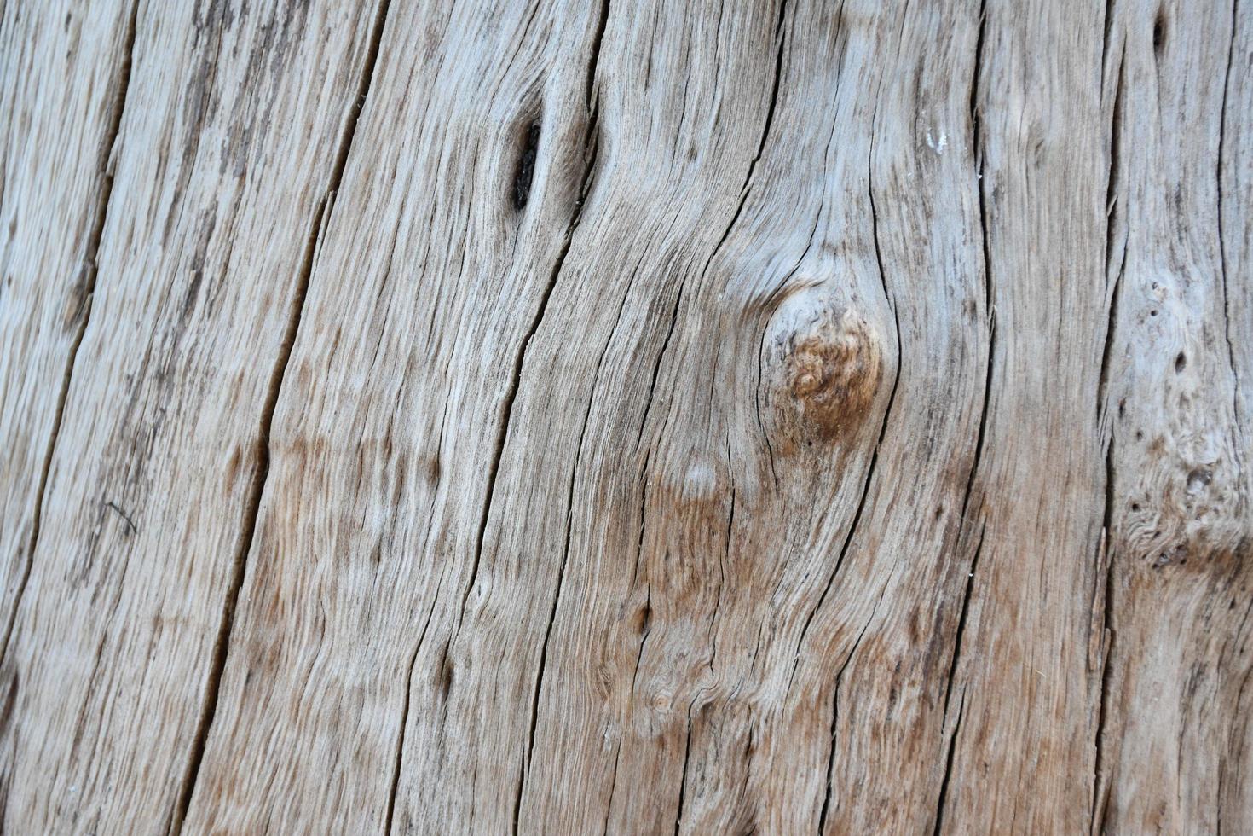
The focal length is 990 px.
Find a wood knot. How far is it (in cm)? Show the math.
Position in the image: (826, 376)
Endpoints: (792, 450), (847, 309)
Size in pixels = sqrt((847 - 792)^2 + (450 - 309)^2) = 151 px
Actual size: about 4.0 cm
Depth = focal length * actual size / size in pixels = 990 * 4.0 / 151 = 26.2 cm
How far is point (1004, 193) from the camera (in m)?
0.269
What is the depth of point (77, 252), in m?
0.313
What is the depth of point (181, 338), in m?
0.298
